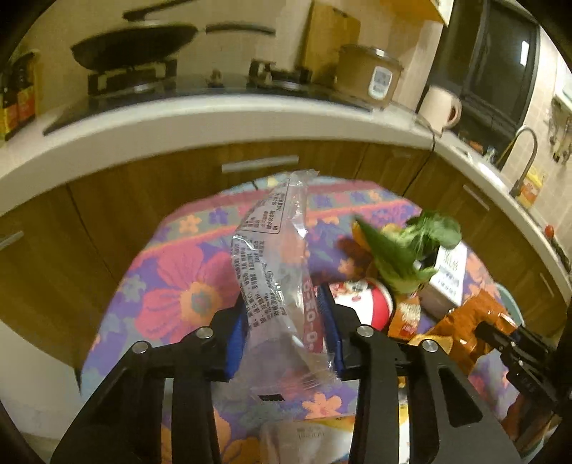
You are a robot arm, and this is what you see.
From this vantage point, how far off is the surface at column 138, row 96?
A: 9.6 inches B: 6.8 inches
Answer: A: 9.6 inches
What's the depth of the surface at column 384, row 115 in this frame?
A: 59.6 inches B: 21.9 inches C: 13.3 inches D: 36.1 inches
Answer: B: 21.9 inches
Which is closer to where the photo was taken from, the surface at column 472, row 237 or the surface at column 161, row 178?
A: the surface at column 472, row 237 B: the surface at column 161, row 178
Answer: B: the surface at column 161, row 178
